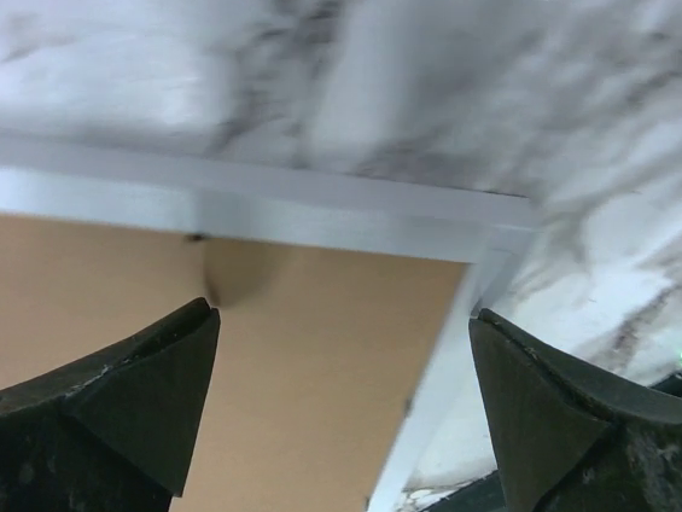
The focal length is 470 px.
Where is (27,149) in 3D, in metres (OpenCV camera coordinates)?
(-0.082, -0.028, 0.126)

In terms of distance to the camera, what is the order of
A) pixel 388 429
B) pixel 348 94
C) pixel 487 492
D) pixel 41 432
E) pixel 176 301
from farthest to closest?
pixel 487 492 → pixel 388 429 → pixel 176 301 → pixel 348 94 → pixel 41 432

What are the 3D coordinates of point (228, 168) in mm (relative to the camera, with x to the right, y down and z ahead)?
(-30, -24, 130)

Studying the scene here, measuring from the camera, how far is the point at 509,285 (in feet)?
0.488

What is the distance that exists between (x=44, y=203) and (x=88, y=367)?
5.5cm

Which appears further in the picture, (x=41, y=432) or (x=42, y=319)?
(x=42, y=319)

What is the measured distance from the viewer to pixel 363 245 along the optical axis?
13.6cm

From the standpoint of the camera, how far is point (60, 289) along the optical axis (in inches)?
5.98

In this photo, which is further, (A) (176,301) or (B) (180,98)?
(A) (176,301)

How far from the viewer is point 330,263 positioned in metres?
0.145

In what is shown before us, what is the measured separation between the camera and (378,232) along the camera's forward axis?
5.22 inches

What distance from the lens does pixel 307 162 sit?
0.131 m

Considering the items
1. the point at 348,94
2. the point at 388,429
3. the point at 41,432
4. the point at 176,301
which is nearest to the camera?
the point at 41,432

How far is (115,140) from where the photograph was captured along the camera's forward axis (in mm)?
128

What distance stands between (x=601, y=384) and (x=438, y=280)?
6.9cm

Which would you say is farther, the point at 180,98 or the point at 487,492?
the point at 487,492

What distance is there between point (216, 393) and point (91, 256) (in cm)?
7.6

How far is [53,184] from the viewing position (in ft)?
0.410

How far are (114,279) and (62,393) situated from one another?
7.0cm

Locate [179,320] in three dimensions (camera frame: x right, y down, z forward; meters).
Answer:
(-0.046, 0.018, 0.135)

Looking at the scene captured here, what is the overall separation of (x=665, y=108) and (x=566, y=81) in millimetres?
29

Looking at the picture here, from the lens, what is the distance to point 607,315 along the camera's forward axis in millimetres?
173
